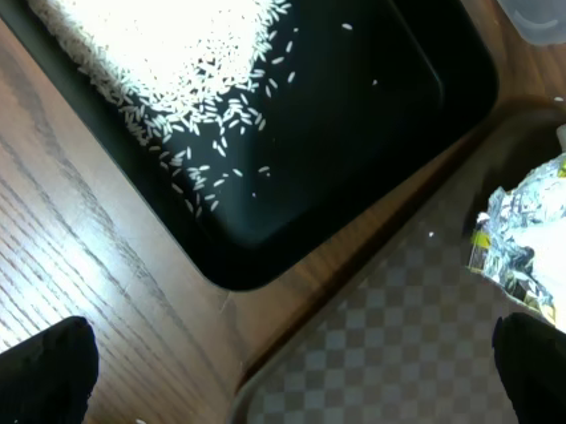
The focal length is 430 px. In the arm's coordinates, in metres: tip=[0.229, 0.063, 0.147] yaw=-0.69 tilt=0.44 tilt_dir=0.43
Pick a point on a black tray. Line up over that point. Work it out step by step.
Black tray: pixel (356, 132)
Going straight down, the gripper lands at: (236, 226)
Error right in the picture ~ 0.069 m
Error up in the picture ~ 0.054 m
Picture right, in the arm's axes = (cos(yaw), sin(yaw)) = (cos(-0.69), sin(-0.69)) = (0.771, -0.637)
Picture up, in the arm's axes = (-sin(yaw), cos(yaw)) = (0.637, 0.771)
Move = error right * picture right + error up * picture up = 0.069 * (0.771, -0.637) + 0.054 * (0.637, 0.771) = (0.088, -0.002) m
New position = tip + move = (0.229, 0.063) + (0.088, -0.002) = (0.317, 0.061) m
Distance to move = sqrt(0.088**2 + (-0.002)**2) = 0.088 m
Lined up before the move (within 0.02 m)? 0.088 >= 0.02, so no
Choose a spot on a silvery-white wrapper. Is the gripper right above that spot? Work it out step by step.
Silvery-white wrapper: pixel (553, 258)
Going straight down, the gripper lands at: (236, 226)
Error right in the picture ~ 0.182 m
Error up in the picture ~ -0.018 m
Picture right, in the arm's axes = (cos(yaw), sin(yaw)) = (cos(-0.69), sin(-0.69)) = (0.771, -0.637)
Picture up, in the arm's axes = (-sin(yaw), cos(yaw)) = (0.637, 0.771)
Move = error right * picture right + error up * picture up = 0.182 * (0.771, -0.637) + (-0.018) * (0.637, 0.771) = (0.129, -0.130) m
New position = tip + move = (0.229, 0.063) + (0.129, -0.130) = (0.358, -0.067) m
Distance to move = sqrt(0.129**2 + (-0.130)**2) = 0.183 m
Lined up (within 0.02 m)? 0.183 >= 0.02, so no
